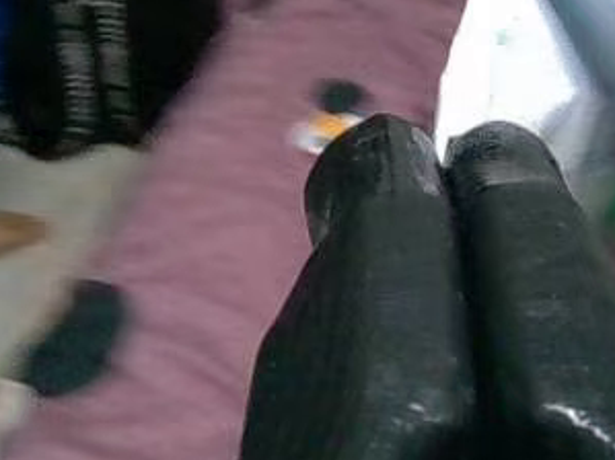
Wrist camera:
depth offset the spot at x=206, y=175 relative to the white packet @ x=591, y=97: 0.528 meters
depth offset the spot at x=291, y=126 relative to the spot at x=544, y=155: 0.630 meters
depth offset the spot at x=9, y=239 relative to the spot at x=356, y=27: 0.284 meters
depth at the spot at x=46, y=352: 0.529 meters
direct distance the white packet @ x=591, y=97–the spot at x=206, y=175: 0.542 meters
